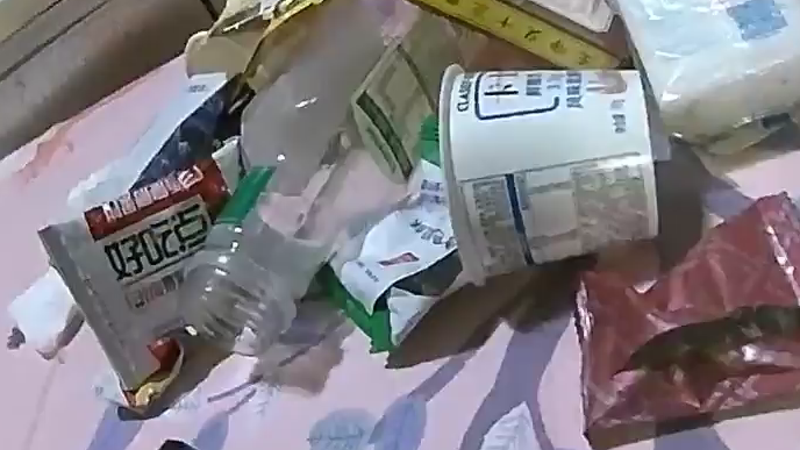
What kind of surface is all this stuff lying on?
A pink surface with a leafy pattern
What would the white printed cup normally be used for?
Holding food or drink
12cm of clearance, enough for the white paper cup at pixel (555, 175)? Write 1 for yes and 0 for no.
1
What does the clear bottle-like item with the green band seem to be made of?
It seems to be made of thin, transparent plastic.
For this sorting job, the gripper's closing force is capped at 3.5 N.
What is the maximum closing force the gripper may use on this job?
The gripper may close with a force of at most 3.5 N.
